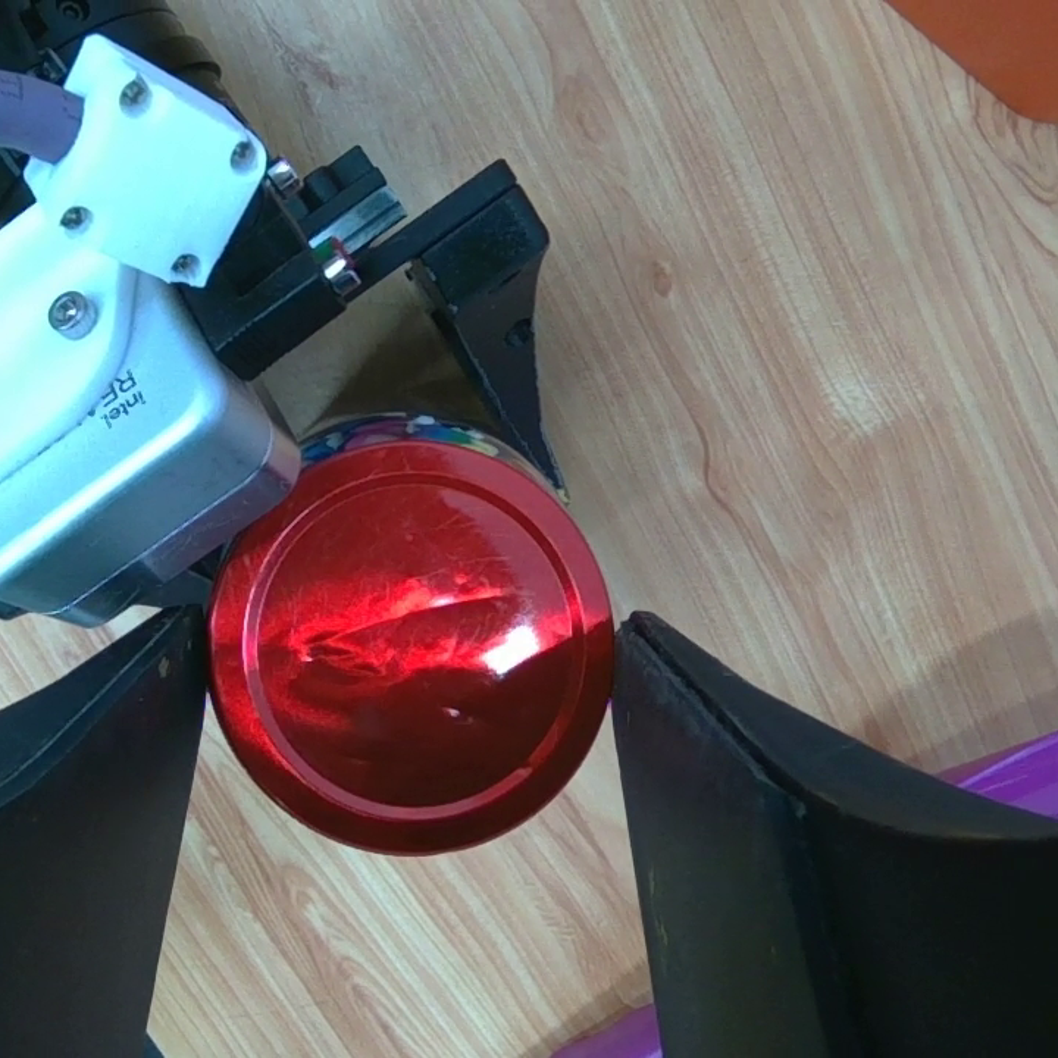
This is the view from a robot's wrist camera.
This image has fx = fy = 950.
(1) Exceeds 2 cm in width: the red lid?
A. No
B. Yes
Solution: B.
